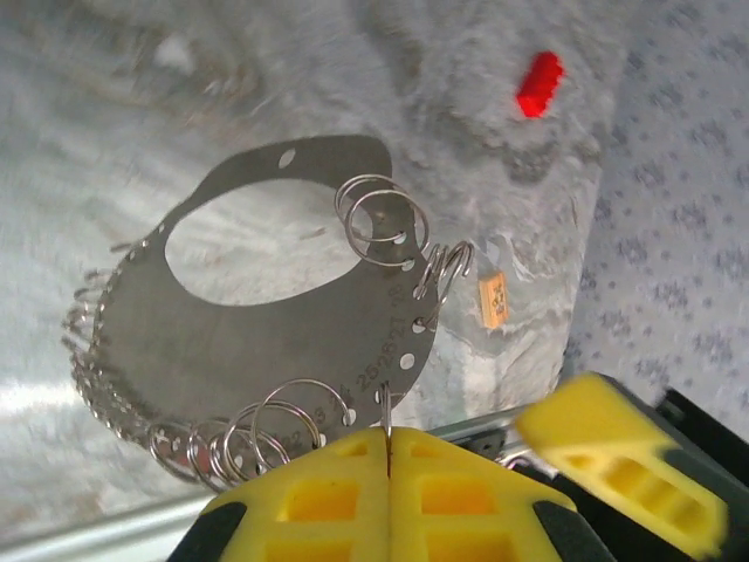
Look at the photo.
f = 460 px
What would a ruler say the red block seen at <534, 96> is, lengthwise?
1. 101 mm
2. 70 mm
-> 2
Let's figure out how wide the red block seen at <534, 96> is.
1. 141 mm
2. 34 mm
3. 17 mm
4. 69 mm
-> 2
